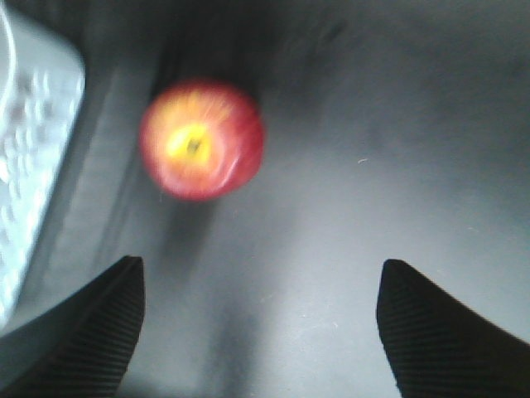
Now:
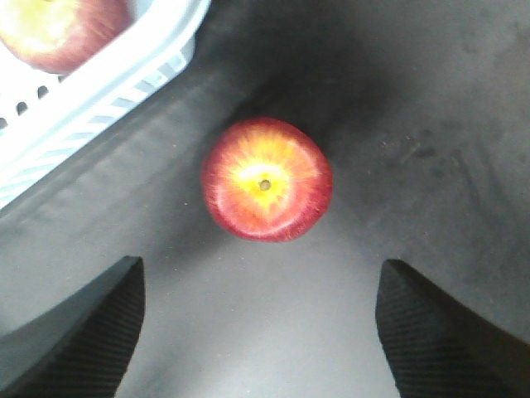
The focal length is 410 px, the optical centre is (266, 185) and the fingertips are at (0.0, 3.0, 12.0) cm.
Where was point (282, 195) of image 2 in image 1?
[214, 143]
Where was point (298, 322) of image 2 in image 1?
[311, 238]
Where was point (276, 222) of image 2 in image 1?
[223, 170]
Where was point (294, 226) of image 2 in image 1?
[240, 164]
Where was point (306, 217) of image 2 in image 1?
[246, 149]
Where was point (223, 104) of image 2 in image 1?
[138, 96]
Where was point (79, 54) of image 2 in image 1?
out of view
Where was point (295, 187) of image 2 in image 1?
[220, 130]
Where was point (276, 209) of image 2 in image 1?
[217, 158]
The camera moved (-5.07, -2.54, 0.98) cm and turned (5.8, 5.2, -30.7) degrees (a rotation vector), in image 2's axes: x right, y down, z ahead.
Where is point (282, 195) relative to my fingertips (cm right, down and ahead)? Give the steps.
Match in image 1: (214, 143)
Lens distortion: small
Without the rotation = (214, 143) rotated by (-5.8, -5.2, 30.7) degrees = (196, 152)
Shift in x = 196 - 282 = -86 px
Pixels from centre = 196 - 266 = -70 px
Depth = (focal length * move right - pixels from centre * move ahead) / shift = (410 * (-5.07) - (-70) * 0.98) / (-86) = (-2078.7 - (-68.6)) / (-86) = -2010.1 / (-86) = 23.4 cm
Right of the camera = (x - centre x) * depth / focal length = (282 - 266) * 23.4 / 410 = 0.9 cm
Down from the camera = (y - centre y) * depth / focal length = (195 - 185) * 23.4 / 410 = 0.6 cm
Offset = (right, down, depth) - fingertips = (0.9, 0.6, 23.4) - (0.0, 3.0, 12.0) = (0.9, -2.4, 11.4) cm
Would closing now pinch that exact spot? no
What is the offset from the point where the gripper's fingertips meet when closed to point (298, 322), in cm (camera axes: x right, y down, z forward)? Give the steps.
Match in image 1: (311, 238)
Lens distortion: small
Without the rotation = (311, 238) rotated by (-5.8, -5.2, 30.7) degrees = (231, 285)
Shift in x = 231 - 298 = -67 px
Pixels from centre = 231 - 266 = -35 px
Depth = (focal length * move right - pixels from centre * move ahead) / shift = (410 * (-5.07) - (-35) * 0.98) / (-67) = (-2078.7 - (-34.3)) / (-67) = -2044.4 / (-67) = 30.5 cm
Right of the camera ≈ 2.3 cm
Down from the camera ≈ 10.1 cm
Offset = (right, down, depth) - fingertips = (2.3, 10.1, 30.5) - (0.0, 3.0, 12.0) = (2.3, 7.1, 18.5) cm
Would closing now pinch that exact spot? no
